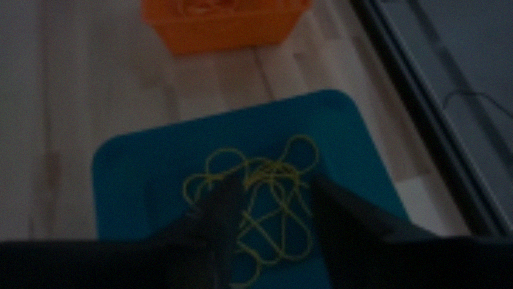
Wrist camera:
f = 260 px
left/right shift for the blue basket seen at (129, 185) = Left by 106 millimetres
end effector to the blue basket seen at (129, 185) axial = 78 millimetres
